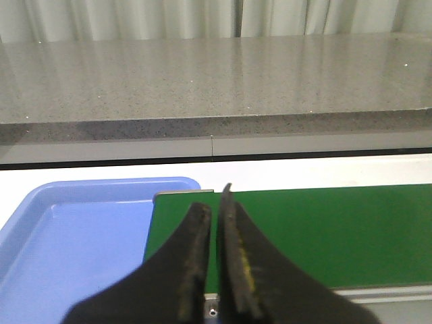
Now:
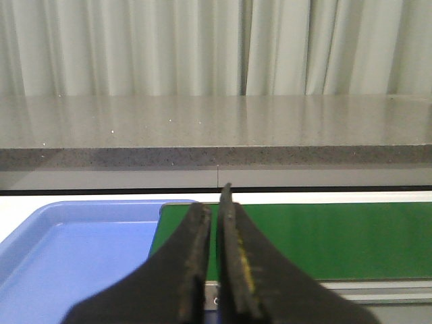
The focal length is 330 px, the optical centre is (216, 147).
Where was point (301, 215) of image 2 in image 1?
[296, 205]
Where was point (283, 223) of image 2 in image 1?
[278, 215]
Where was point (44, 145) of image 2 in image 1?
[27, 119]
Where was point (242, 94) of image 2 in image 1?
[237, 34]
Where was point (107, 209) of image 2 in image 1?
[100, 190]
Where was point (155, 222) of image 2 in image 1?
[150, 201]
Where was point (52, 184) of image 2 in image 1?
[42, 157]
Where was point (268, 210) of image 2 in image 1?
[262, 198]
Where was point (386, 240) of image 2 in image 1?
[379, 237]
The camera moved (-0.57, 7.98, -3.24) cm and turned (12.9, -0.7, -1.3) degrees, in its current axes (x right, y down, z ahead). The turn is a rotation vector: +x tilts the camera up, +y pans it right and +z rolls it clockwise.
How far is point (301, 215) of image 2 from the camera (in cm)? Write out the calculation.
Same point in image 1: (296, 205)
Lens distortion: small
With the camera's turn undone = (296, 205) rotated by (-12.9, 0.7, 1.3) degrees = (304, 289)
Shift in y = 289 - 215 = 74 px
Pixels from centre = 289 - 147 = 142 px
Depth = (focal length · move down - pixels from centre · move ahead) / shift = (330 · 7.98 - 142 · (-3.24)) / 74 = (2633.4 - (-460.08)) / 74 = 3093.48 / 74 = 41.8 cm
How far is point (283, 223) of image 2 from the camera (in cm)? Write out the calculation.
Same point in image 1: (278, 215)
Lens distortion: small
With the camera's turn undone = (278, 215) rotated by (-12.9, 0.7, 1.3) degrees = (285, 300)
Shift in y = 300 - 223 = 77 px
Pixels from centre = 300 - 147 = 153 px
Depth = (focal length · move down - pixels from centre · move ahead) / shift = (330 · 7.98 - 153 · (-3.24)) / 77 = (2633.4 - (-495.72)) / 77 = 3129.12 / 77 = 40.6 cm
